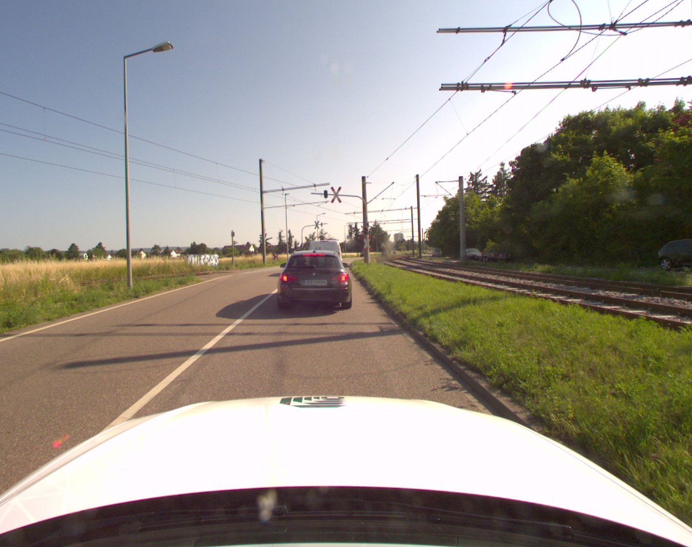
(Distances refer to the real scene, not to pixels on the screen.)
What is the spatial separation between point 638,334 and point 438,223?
63.0 metres

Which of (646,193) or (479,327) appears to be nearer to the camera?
(479,327)

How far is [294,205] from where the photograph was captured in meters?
37.7

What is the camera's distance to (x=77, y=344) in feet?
20.0

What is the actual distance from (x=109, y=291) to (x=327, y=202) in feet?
87.2

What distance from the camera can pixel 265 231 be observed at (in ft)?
129

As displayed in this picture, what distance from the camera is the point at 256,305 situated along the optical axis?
33.9 feet

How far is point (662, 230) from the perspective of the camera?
23.3 meters

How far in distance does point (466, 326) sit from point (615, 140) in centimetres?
3452

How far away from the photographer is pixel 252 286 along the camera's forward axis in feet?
51.3

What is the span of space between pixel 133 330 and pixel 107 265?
58.8 feet

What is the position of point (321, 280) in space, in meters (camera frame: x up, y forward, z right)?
(-0.14, 9.17, -0.63)

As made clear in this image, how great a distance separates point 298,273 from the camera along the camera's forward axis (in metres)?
9.13

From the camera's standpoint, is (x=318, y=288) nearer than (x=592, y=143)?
Yes

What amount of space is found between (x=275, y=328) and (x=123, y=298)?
643 centimetres

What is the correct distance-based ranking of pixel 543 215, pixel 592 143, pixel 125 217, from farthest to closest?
pixel 592 143
pixel 543 215
pixel 125 217

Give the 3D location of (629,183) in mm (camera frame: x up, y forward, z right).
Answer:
(5281, 24669, 16401)

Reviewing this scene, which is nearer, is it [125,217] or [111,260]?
[125,217]

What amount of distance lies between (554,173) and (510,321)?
108ft

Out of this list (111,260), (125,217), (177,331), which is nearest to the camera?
(177,331)

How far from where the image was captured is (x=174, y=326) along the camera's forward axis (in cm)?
769

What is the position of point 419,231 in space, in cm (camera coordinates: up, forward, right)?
(627, 6020, 1066)

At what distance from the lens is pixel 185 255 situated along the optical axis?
30.7m
